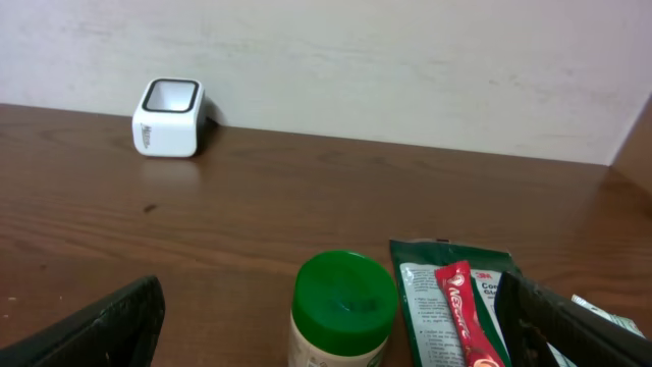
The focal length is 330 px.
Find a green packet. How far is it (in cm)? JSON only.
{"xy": [420, 256], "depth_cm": 35.4}
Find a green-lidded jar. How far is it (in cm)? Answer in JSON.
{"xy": [344, 302], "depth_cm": 19.9}
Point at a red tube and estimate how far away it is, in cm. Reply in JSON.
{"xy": [453, 275], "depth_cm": 30.3}
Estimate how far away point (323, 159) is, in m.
0.54
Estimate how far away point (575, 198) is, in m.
0.51
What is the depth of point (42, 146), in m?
0.49
